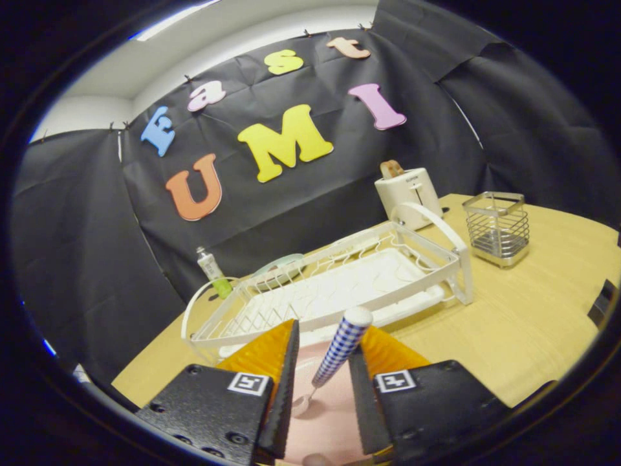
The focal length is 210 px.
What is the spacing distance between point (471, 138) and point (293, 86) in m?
0.910

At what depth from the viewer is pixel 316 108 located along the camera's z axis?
2.525 feet

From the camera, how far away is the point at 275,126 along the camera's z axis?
791 mm

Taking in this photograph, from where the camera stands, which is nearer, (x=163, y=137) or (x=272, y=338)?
(x=272, y=338)

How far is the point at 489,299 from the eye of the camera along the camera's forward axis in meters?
0.178

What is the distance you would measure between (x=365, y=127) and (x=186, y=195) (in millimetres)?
883

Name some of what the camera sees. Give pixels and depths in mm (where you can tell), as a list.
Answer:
- desk (522, 323)
- white dish rack (341, 285): 397 mm
- toaster (407, 191): 482 mm
- pink plate (325, 421)
- wire basket (497, 226)
- small bottle (213, 269): 614 mm

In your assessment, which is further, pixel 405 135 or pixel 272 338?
pixel 405 135

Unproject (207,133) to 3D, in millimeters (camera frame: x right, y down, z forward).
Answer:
(-498, -550, 799)

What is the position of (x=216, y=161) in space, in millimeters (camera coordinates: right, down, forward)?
(-430, -372, 825)

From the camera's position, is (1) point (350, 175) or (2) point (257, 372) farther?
(1) point (350, 175)

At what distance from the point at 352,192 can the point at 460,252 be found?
66.1 centimetres

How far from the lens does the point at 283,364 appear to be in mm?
85

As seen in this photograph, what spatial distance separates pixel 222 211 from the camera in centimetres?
86.5

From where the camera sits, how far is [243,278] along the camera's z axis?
79.2cm

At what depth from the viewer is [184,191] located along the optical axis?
2.800 ft

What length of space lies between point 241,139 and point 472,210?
0.903m

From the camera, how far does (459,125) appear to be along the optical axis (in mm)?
675
